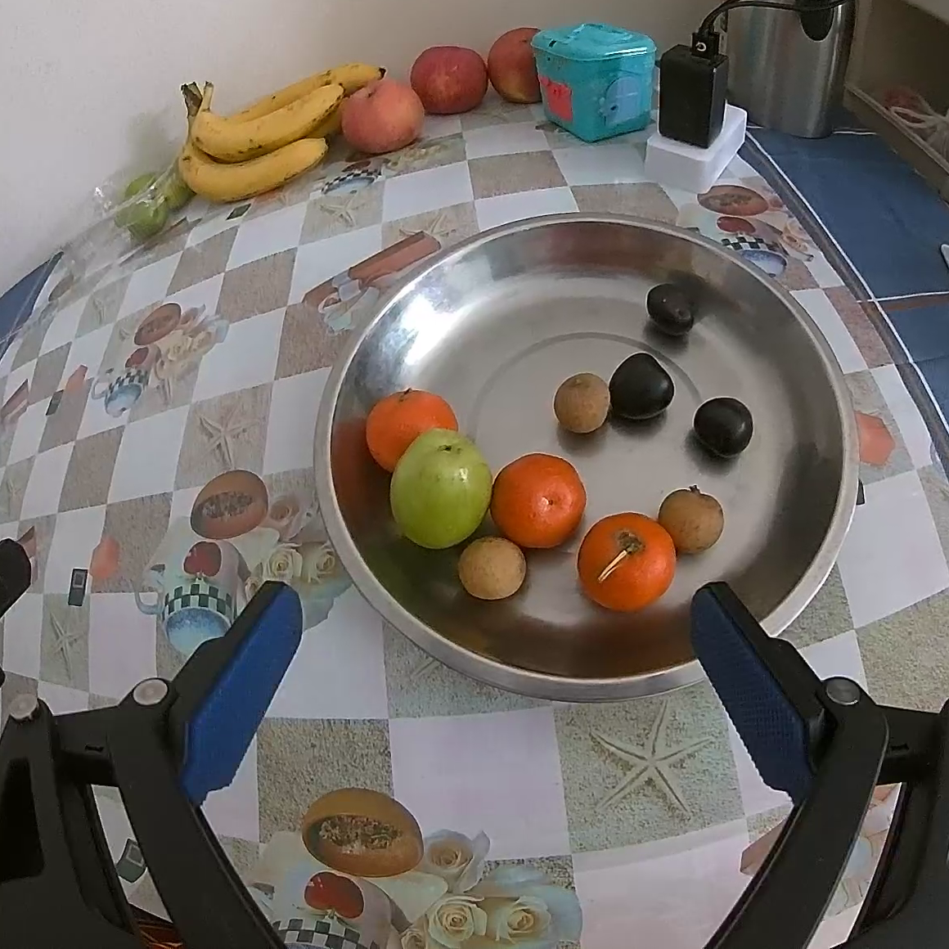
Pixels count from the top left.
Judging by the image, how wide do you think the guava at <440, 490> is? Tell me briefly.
36 millimetres
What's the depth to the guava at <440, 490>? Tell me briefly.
175 millimetres or so.
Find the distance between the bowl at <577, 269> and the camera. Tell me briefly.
Somewhere near 263 millimetres.
